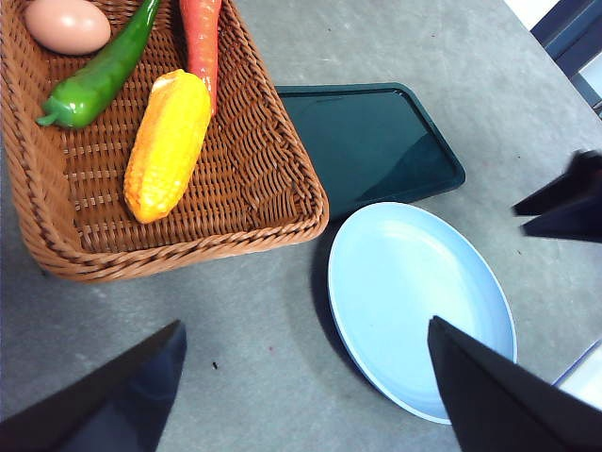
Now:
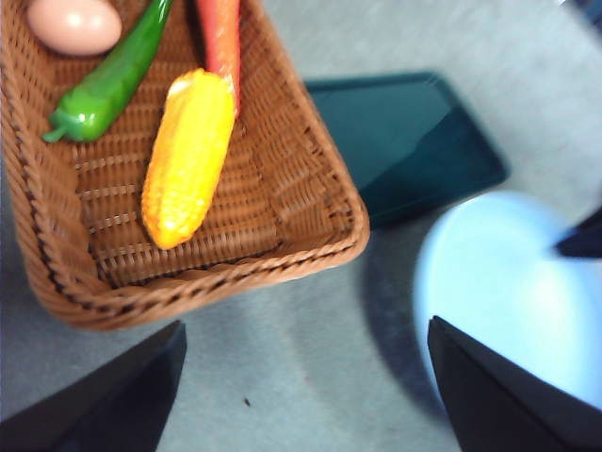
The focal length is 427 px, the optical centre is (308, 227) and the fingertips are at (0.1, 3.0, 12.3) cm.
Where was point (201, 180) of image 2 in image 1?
[179, 163]
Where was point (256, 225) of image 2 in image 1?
[228, 211]
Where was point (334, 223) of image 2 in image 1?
[298, 208]
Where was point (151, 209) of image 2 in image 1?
[132, 186]
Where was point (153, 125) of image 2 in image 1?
[136, 118]
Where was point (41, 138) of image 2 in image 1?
[36, 121]
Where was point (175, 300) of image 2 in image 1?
[151, 260]
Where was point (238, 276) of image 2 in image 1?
[209, 245]
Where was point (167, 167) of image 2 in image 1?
[148, 150]
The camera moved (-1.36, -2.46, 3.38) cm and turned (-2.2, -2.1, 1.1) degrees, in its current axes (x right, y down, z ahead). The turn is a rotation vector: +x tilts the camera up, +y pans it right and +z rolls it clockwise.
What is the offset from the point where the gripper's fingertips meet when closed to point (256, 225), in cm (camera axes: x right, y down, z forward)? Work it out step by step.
In image 1: (228, 211)
Lens distortion: small
With the camera's turn undone = (228, 211) rotated by (2.2, 2.1, -1.1) degrees = (243, 196)
Shift in y = 196 - 225 = -29 px
Pixels from centre = 196 - 227 = -31 px
Depth = (focal length * move down - pixels from centre * move ahead) / shift = (427 * (-2.46) - (-31) * 3.38) / (-29) = (-1050.42 - (-104.78)) / (-29) = -945.64 / (-29) = 32.6 cm
Right of the camera = (x - centre x) * depth / focal length = (256 - 308) * 32.6 / 427 = -4.0 cm
Down from the camera = (y - centre y) * depth / focal length = (225 - 227) * 32.6 / 427 = -0.2 cm
Offset = (right, down, depth) - fingertips = (-4.0, -0.2, 32.6) - (0.1, 3.0, 12.3) = (-4.1, -3.2, 20.3) cm
Between the fingers? no
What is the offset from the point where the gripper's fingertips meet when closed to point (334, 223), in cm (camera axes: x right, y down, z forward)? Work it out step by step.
In image 1: (298, 208)
Lens distortion: small
With the camera's turn undone = (298, 208) rotated by (2.2, 2.1, -1.1) degrees = (313, 192)
Shift in y = 192 - 223 = -31 px
Pixels from centre = 192 - 227 = -35 px
Depth = (focal length * move down - pixels from centre * move ahead) / shift = (427 * (-2.46) - (-35) * 3.38) / (-31) = (-1050.42 - (-118.3)) / (-31) = -932.12 / (-31) = 30.1 cm
Right of the camera = (x - centre x) * depth / focal length = (334 - 308) * 30.1 / 427 = 1.8 cm
Down from the camera = (y - centre y) * depth / focal length = (223 - 227) * 30.1 / 427 = -0.3 cm
Offset = (right, down, depth) - fingertips = (1.8, -0.3, 30.1) - (0.1, 3.0, 12.3) = (1.7, -3.3, 17.8) cm
Between the fingers? no
